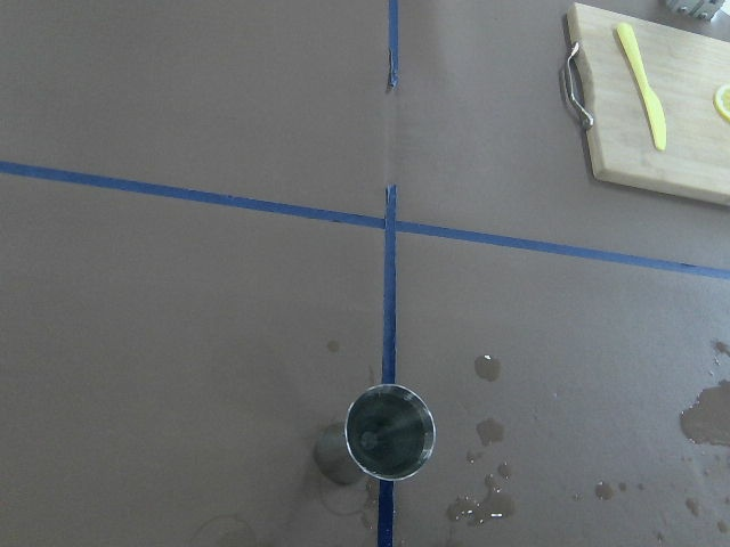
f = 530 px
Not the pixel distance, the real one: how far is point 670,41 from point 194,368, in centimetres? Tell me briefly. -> Estimated: 64.6 centimetres.
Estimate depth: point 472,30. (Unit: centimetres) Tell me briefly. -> Approximately 57.8 centimetres.
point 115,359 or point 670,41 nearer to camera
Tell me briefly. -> Pretty sure it's point 115,359.
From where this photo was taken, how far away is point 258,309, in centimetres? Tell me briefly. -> Point 258,309 sits about 39.9 centimetres away.
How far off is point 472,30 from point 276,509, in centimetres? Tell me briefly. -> About 51.2 centimetres.
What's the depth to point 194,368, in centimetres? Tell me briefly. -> Roughly 37.1 centimetres from the viewpoint.
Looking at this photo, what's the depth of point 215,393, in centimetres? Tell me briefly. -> Looks like 36.7 centimetres.
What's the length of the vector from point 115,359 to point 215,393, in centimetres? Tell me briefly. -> About 7.1 centimetres apart.
